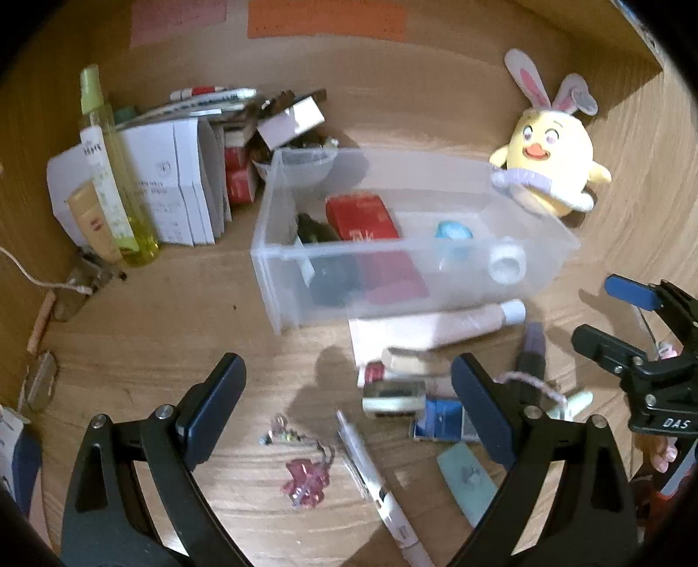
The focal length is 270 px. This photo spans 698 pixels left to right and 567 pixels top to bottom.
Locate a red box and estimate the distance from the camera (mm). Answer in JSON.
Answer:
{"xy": [364, 216], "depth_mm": 248}

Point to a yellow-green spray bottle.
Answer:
(116, 175)

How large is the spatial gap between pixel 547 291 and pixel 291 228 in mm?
270

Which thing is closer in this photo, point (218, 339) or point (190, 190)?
point (218, 339)

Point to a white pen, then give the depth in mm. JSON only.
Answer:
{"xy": [380, 489], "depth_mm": 109}

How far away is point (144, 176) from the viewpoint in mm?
187

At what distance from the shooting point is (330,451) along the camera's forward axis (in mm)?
131

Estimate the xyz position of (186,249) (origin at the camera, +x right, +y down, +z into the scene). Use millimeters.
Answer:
(-172, -34, 245)

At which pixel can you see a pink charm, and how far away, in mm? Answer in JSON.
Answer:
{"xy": [306, 480], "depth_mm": 116}

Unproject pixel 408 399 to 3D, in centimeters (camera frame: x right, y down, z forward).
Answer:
(3.1, 6.2, 12.8)

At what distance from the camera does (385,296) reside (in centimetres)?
17.7

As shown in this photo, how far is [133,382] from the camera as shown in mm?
141

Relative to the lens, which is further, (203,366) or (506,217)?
(506,217)

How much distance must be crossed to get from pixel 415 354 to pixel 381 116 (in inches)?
13.07

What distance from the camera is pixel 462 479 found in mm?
106

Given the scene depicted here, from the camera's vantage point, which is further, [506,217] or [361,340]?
[506,217]

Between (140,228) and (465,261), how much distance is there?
296mm

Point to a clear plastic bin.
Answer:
(393, 279)

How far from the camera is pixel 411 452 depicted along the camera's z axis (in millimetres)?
131

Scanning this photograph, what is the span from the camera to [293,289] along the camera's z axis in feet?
0.506

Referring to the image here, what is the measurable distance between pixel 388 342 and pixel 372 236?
0.104 metres

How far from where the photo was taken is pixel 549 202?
29.0 cm
